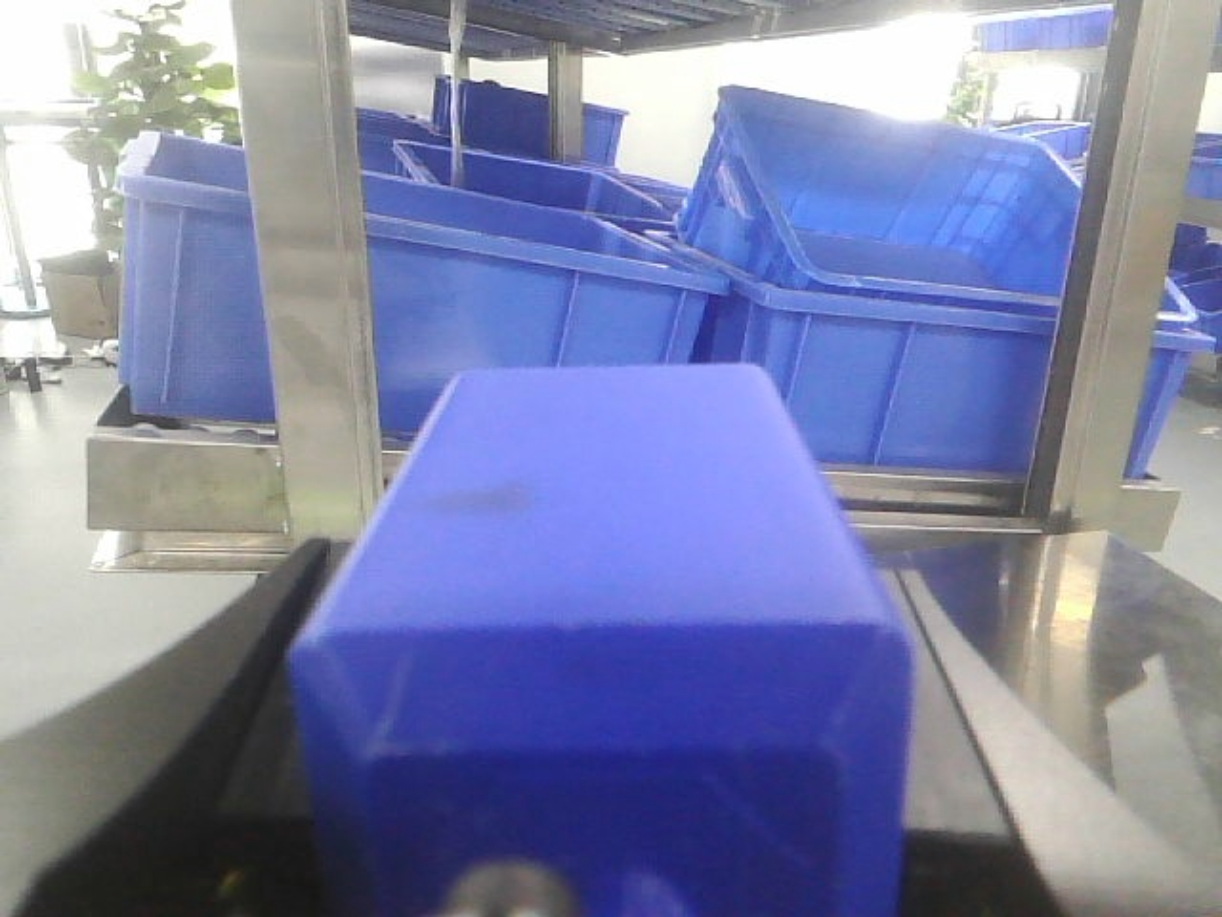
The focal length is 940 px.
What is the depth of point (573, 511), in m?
0.084
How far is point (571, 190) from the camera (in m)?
1.527
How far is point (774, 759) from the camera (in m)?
0.064
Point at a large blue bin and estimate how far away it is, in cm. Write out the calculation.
Pixel: (604, 654)
Edge pixels: (294, 641), (907, 641)
Size in pixels = 907 - 294 = 613 px
Real size: about 4.3 cm
Depth = focal length * real size / size in pixels = 940 * 4.3 / 613 = 6.6 cm
